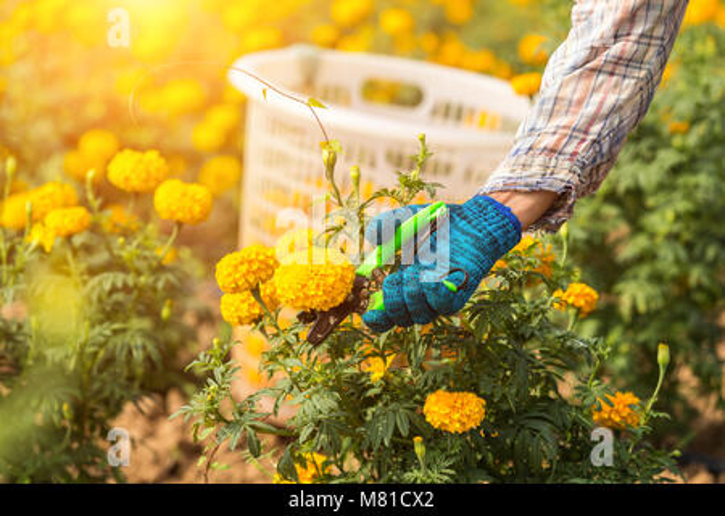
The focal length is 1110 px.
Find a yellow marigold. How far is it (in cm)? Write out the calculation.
Pixel: (314, 279)
Endpoints: (276, 286), (353, 273)
Span in the image = √((353 − 276)² + (286 − 273)²) = 78 px
True span ≈ 6.9 cm
Depth = focal length × true span ÷ span in the image = 1110 × 6.9 ÷ 78 = 98.2 cm
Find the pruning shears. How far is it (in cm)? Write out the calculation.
Pixel: (376, 274)
Endpoints: (308, 341), (445, 207)
Span in the image = √((445 − 308)² + (341 − 207)²) = 192 px
True span ≈ 17.6 cm
Depth = focal length × true span ÷ span in the image = 1110 × 17.6 ÷ 192 = 101.8 cm
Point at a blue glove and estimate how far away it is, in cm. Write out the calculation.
Pixel: (466, 262)
Endpoints: (368, 324), (508, 208)
Span in the image = √((508 − 368)² + (324 − 208)²) = 182 px
True span ≈ 16.2 cm
Depth = focal length × true span ÷ span in the image = 1110 × 16.2 ÷ 182 = 98.8 cm
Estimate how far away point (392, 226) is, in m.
0.99
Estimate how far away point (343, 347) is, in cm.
108.2
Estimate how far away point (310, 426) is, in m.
1.04
